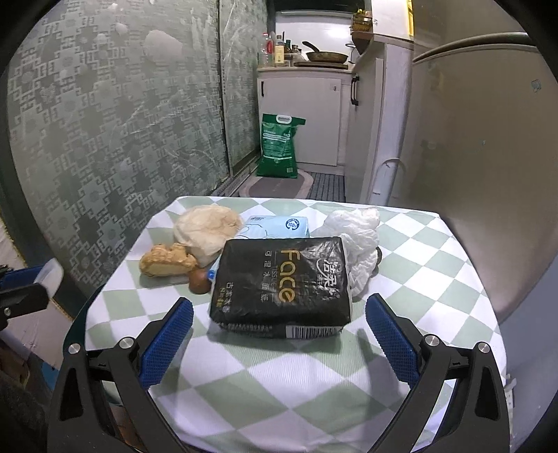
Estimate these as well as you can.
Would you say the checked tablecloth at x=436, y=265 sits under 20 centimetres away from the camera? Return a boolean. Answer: True
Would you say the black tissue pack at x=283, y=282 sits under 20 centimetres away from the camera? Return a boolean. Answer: True
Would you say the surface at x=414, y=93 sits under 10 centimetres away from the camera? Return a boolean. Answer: False
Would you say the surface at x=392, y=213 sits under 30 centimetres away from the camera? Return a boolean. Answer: True
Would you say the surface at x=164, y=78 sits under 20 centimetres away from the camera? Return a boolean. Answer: False
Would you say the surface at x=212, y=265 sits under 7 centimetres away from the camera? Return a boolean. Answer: False
